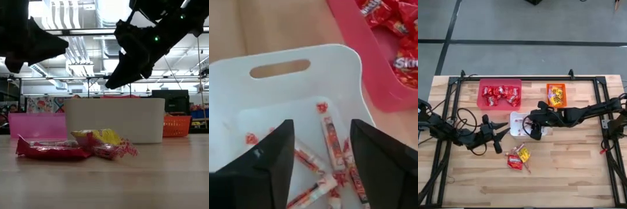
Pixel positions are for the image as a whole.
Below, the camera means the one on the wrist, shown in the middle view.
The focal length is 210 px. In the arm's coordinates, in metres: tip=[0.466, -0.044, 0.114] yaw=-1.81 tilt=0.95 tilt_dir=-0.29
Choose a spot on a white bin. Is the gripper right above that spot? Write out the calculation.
White bin: at (226, 77)
Where the gripper would land: (310, 177)
Error right in the picture ≈ -0.078 m
Error up in the picture ≈ 0.066 m
Picture right, in the arm's axes = (cos(yaw), sin(yaw)) = (cos(-1.81), sin(-1.81)) = (-0.237, -0.972)
Picture up, in the arm's axes = (-sin(yaw), cos(yaw)) = (0.972, -0.237)
Move = error right × picture right + error up × picture up = -0.078 × (-0.237, -0.972) + 0.066 × (0.972, -0.237) = (0.083, 0.060) m
New position = tip + move = (0.466, -0.044) + (0.083, 0.060) = (0.549, 0.016) m
Length of the move = √(0.083² + 0.060²) = 0.102 m
Lined up (within 0.02 m)? 0.102 ≥ 0.02, so no
